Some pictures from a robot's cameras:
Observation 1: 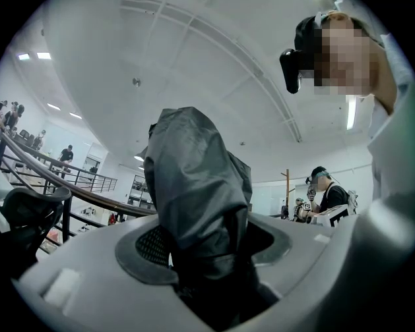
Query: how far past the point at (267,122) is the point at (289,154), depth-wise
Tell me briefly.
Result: About 0.48 metres.
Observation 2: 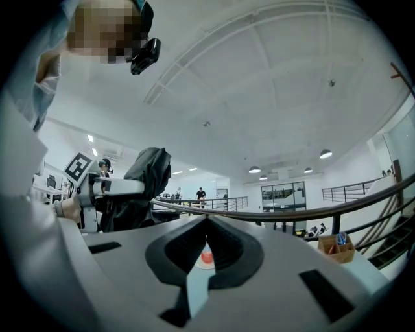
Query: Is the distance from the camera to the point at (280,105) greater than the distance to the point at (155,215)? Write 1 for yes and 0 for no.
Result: 1
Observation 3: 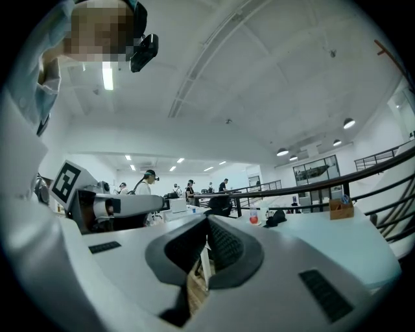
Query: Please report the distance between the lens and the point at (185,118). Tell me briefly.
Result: 3.13 metres, roughly.
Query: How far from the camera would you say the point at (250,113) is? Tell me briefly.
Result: I'd estimate 3.24 metres.
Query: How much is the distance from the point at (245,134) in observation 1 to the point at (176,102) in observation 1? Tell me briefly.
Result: It's about 2.70 metres.
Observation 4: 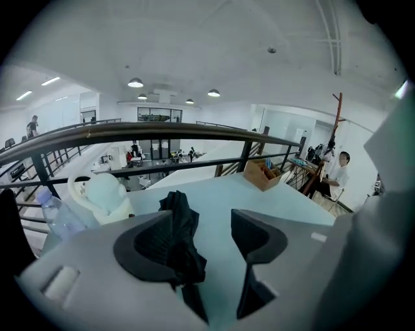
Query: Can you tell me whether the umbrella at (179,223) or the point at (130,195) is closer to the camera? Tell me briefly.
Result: That would be the umbrella at (179,223).
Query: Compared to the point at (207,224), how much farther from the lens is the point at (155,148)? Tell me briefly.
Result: by 7.46 metres
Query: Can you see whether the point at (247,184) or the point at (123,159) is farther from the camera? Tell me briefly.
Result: The point at (123,159).
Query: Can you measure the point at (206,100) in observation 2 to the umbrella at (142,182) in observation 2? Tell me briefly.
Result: Looks like 2.98 metres.
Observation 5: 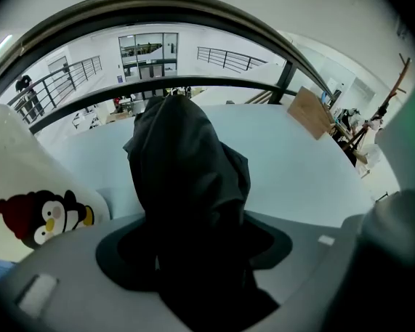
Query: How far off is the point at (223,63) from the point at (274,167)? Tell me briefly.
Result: Best guess: 6.42 metres.
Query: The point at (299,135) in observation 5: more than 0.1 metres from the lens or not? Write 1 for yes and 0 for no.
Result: 1
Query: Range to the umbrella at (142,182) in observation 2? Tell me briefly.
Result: The umbrella at (142,182) in observation 2 sits about 0.17 metres away.
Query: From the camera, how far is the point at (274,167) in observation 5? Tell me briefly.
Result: 0.18 metres from the camera.
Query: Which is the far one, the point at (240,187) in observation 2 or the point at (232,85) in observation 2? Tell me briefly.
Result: My answer is the point at (240,187) in observation 2.
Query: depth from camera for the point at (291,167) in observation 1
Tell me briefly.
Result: Around 3.07 metres.
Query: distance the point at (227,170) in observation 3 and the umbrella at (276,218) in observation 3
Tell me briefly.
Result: Straight line: 5.79 metres.
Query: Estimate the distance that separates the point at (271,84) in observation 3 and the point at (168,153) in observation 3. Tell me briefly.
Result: ~3.73 metres
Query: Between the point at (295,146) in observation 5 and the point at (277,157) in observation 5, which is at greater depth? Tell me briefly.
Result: The point at (295,146) in observation 5 is the more distant one.
